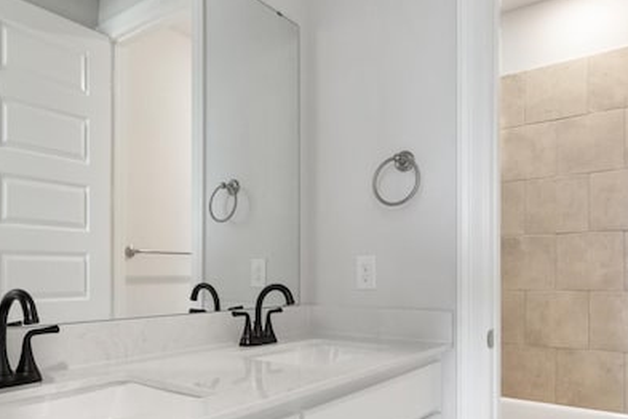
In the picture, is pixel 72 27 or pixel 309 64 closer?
pixel 72 27

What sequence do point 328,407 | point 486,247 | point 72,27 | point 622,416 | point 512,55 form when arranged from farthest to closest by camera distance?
point 512,55 > point 622,416 > point 486,247 > point 72,27 > point 328,407

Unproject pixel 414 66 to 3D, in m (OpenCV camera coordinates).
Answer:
(0.31, -0.44, 1.69)

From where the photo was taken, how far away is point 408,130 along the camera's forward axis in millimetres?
1676

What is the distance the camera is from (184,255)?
1451 mm

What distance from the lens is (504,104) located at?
10.6ft

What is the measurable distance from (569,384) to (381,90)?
2098mm

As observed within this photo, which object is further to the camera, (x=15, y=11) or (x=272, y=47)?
(x=272, y=47)

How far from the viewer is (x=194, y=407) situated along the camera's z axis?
772 millimetres

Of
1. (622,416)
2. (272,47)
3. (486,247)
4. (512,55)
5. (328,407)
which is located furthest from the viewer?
(512,55)

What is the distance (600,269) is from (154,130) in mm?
2469

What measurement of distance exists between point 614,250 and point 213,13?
2.36 m

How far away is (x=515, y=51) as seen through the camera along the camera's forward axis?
3.20 metres

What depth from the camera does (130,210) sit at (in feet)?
4.33

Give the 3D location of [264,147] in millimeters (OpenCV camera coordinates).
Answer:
(-174, -207, 1795)

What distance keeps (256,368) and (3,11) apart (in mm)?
941

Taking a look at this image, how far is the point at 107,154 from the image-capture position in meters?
1.27

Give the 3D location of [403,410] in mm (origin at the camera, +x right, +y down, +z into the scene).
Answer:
(225, 509, 1272)

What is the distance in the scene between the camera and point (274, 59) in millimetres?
1855

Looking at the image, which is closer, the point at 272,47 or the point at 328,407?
the point at 328,407

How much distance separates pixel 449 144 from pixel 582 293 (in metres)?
1.76

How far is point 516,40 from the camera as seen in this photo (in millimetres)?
3197

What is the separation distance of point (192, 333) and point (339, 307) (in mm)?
549
